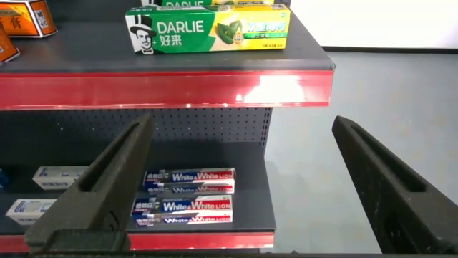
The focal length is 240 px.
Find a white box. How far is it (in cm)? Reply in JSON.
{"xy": [54, 178], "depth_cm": 60.0}
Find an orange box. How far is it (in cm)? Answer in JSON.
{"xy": [26, 18], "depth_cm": 30.8}
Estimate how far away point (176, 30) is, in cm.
27.0
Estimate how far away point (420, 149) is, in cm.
129.4
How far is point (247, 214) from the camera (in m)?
0.56
